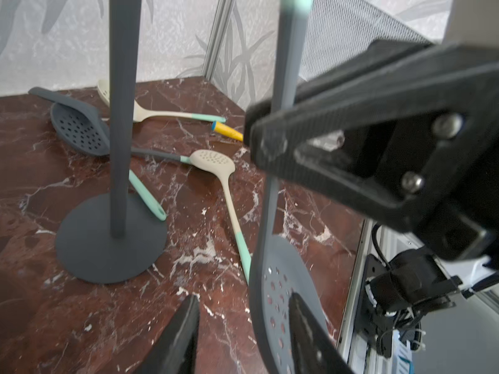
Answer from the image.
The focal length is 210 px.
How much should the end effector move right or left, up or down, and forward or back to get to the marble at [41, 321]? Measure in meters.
left by 0.223, then down by 0.140, then forward by 0.080
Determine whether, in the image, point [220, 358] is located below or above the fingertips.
below
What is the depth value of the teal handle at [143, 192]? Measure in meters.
0.351
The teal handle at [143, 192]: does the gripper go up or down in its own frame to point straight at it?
down
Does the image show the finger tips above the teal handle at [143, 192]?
no
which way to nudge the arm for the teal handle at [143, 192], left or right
left
